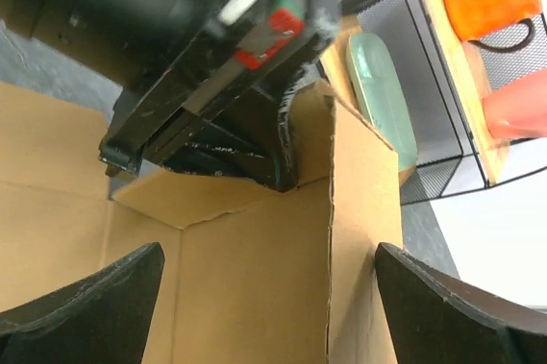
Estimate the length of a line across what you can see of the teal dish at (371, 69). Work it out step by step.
Real span: about 22.0 cm
Edge pixels: (359, 33), (403, 170)
Span in the image = sqrt((403 - 359)^2 + (170 - 33)^2) = 144 px
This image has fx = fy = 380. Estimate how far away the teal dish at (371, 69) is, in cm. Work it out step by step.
Depth = focal length * real span / span in the image = 380 * 22.0 / 144 = 58.1 cm
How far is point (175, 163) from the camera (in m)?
0.167
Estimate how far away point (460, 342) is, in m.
0.083
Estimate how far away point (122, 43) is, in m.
0.108
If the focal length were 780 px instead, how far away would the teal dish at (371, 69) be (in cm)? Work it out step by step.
Depth = focal length * real span / span in the image = 780 * 22.0 / 144 = 119.2 cm
